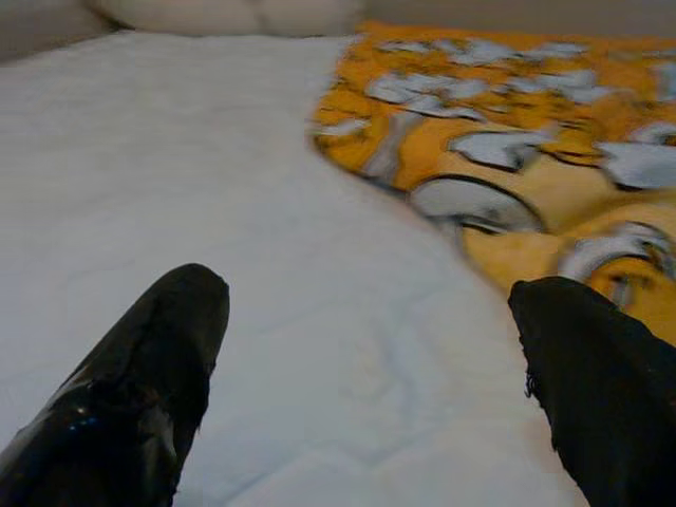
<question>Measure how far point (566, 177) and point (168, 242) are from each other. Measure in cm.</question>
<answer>approx. 36.3 centimeters</answer>
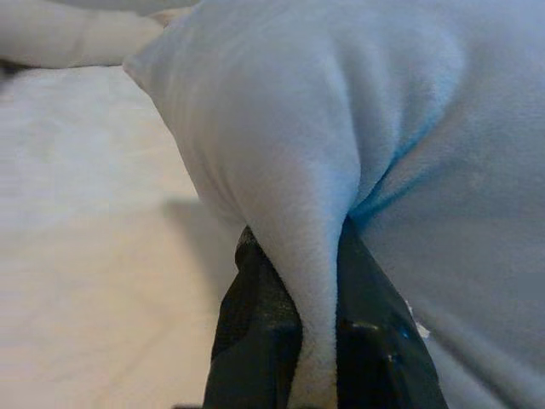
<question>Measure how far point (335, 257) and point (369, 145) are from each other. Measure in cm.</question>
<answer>approx. 3.2 centimeters</answer>
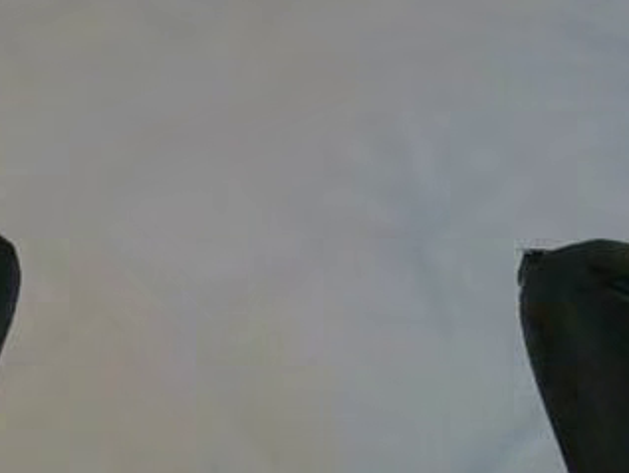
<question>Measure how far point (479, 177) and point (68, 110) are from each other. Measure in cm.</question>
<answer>approx. 23.1 centimeters</answer>
